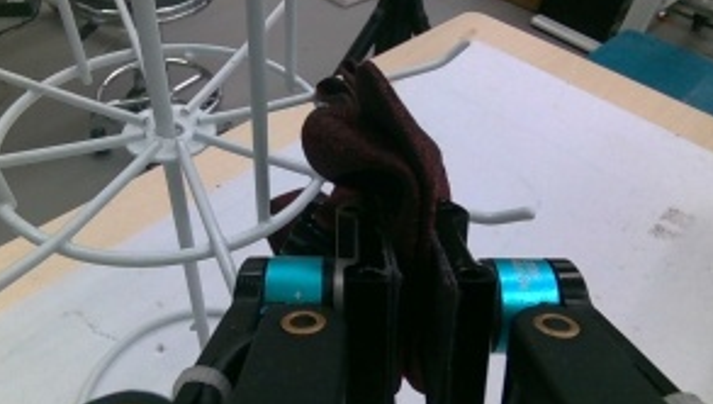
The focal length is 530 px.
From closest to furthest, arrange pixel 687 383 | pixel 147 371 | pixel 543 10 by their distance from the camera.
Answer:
1. pixel 147 371
2. pixel 687 383
3. pixel 543 10

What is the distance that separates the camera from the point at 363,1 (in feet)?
7.253

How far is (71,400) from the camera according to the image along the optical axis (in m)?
0.299

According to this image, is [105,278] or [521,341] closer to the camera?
[521,341]

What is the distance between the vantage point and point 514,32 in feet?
2.433

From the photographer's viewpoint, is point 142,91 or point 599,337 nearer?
point 599,337

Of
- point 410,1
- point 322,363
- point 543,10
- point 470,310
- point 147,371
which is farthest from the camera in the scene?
point 543,10

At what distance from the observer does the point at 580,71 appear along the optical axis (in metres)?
0.678

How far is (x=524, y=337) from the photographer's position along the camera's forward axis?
0.069m

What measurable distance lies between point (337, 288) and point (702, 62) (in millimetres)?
2029

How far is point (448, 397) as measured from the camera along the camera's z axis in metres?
0.087

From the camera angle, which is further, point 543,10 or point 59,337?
point 543,10

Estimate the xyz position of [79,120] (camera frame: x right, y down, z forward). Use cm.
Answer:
(-82.7, -24.2, 155.6)

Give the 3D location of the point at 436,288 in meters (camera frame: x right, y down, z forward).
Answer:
(0.013, 0.014, 0.088)

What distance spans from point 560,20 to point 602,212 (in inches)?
78.59

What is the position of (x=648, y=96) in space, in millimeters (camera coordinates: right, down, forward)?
(358, -130, 655)

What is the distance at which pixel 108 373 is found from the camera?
0.312 m

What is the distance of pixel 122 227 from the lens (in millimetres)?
403

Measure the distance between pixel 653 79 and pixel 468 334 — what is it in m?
1.808

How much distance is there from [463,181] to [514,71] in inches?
8.57

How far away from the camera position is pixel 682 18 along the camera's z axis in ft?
7.993

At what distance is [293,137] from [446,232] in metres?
0.414

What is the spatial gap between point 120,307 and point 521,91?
462 millimetres
